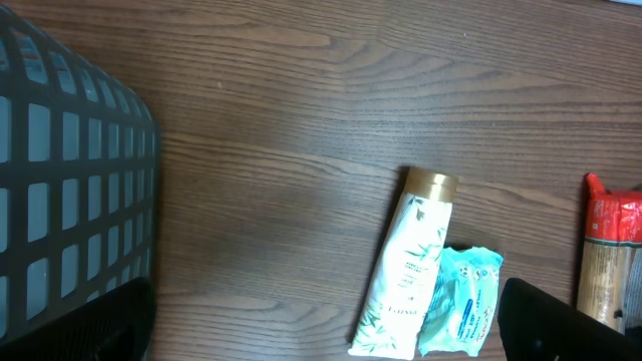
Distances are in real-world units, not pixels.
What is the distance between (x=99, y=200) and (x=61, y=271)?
2.03 inches

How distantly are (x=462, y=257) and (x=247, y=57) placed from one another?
0.975 feet

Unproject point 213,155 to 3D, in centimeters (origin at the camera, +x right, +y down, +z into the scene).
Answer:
(-11.2, -2.6, 33.3)

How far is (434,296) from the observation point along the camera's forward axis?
13.25 inches

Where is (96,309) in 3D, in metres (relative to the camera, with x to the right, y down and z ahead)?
(-0.052, 0.029, 0.074)

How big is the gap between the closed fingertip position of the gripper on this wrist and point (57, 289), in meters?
0.159

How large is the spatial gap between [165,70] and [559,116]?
41.9cm

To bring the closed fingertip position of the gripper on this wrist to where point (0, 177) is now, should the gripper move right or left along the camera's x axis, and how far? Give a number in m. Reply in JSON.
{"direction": "left", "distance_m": 0.128}

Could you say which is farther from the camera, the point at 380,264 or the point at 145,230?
the point at 380,264

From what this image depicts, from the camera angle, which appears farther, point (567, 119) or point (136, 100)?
point (567, 119)

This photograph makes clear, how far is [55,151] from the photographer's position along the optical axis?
0.161 metres

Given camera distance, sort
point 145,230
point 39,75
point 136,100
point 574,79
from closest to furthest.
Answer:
point 39,75
point 136,100
point 145,230
point 574,79

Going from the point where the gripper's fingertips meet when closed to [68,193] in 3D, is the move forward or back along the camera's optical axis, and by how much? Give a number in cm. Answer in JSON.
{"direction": "forward", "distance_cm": 7.8}

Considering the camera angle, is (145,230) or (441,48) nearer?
(145,230)

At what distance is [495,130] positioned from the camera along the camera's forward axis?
0.349 m

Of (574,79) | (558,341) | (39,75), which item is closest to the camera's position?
(558,341)

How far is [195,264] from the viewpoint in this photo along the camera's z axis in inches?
13.43

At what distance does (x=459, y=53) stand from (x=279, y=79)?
191 mm

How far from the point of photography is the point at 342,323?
1.169ft

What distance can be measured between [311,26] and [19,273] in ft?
0.976

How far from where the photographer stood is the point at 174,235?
337mm

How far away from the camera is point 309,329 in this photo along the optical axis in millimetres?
355

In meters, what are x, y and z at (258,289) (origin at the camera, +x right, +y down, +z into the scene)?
(-0.069, 0.115, 0.347)

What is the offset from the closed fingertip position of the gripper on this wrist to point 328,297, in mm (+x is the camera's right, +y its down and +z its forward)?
(7, 92, 258)

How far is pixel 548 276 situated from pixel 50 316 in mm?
446

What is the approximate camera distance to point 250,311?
0.349 meters

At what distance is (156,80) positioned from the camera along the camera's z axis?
1.061ft
